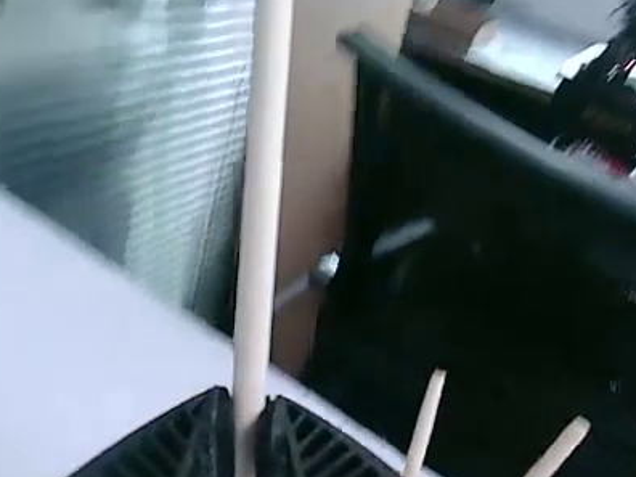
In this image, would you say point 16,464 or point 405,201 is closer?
point 16,464

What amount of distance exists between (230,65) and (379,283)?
19.05 inches

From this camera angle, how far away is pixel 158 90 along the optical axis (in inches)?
38.20

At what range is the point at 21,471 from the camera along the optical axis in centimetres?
39.6

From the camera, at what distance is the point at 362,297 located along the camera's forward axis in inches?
29.84

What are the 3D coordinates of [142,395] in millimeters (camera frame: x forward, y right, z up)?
(463, -115, -103)

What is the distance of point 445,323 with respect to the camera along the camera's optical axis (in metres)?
0.686

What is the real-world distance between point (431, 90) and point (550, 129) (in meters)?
0.636

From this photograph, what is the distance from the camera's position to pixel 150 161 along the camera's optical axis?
1004 millimetres

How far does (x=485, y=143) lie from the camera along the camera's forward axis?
529mm

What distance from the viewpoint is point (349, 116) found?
1281 millimetres

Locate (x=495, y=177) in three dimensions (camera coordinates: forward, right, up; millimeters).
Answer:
(549, 131, 44)

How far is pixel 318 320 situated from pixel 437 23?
2.590 ft

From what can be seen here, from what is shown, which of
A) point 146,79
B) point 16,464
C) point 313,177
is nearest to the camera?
point 16,464

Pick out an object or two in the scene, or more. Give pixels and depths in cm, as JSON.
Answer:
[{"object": "wooden chopstick", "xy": [262, 146], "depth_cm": 12.4}]

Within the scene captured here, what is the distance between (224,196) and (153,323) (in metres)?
0.663

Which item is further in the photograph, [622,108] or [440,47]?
[440,47]

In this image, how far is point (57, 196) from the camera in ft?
2.936
